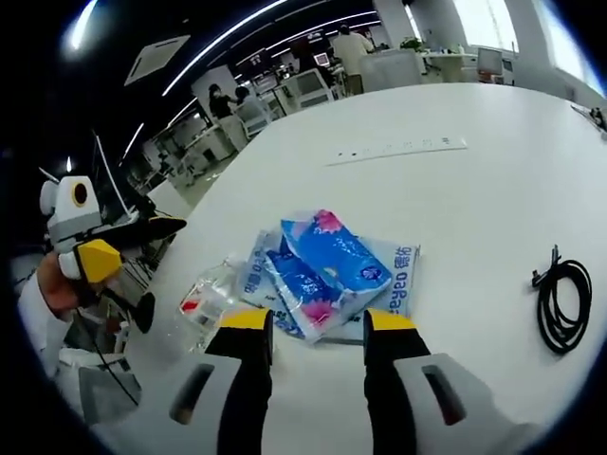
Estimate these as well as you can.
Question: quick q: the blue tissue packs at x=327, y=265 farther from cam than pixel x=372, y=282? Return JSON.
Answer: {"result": true}

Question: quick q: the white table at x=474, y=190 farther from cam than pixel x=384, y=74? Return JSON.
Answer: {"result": false}

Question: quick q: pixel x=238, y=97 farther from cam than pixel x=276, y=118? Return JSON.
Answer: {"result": false}

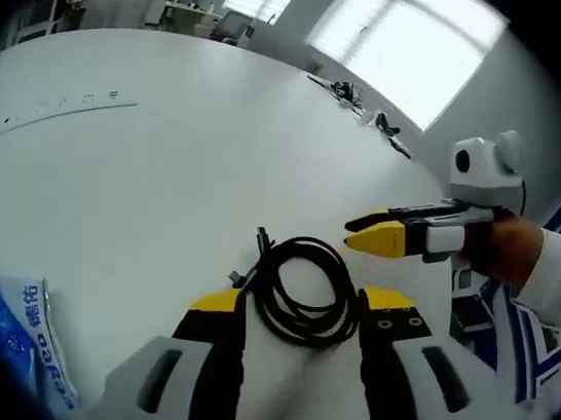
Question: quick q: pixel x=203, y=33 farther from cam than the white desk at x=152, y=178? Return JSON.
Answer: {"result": true}

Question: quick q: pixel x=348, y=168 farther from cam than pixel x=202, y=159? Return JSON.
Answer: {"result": true}

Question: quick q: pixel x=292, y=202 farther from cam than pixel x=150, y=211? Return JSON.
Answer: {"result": true}

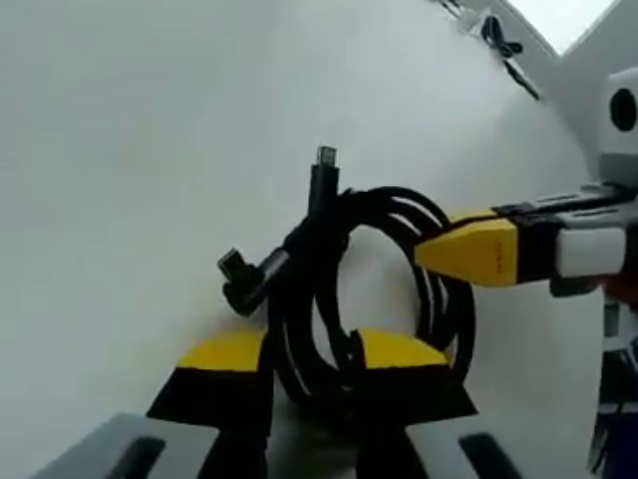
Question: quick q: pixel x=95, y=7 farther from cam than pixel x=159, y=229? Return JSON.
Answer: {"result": true}

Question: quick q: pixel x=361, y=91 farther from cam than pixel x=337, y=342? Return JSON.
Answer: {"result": true}

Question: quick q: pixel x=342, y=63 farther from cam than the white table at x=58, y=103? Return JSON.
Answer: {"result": true}

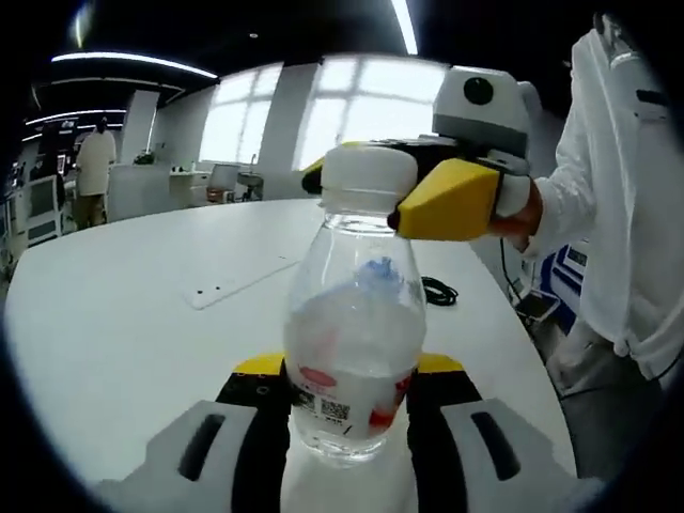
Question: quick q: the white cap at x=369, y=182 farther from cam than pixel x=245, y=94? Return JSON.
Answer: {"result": false}

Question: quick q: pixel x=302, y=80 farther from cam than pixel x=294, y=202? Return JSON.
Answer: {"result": true}

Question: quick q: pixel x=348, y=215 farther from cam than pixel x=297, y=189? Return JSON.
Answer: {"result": false}

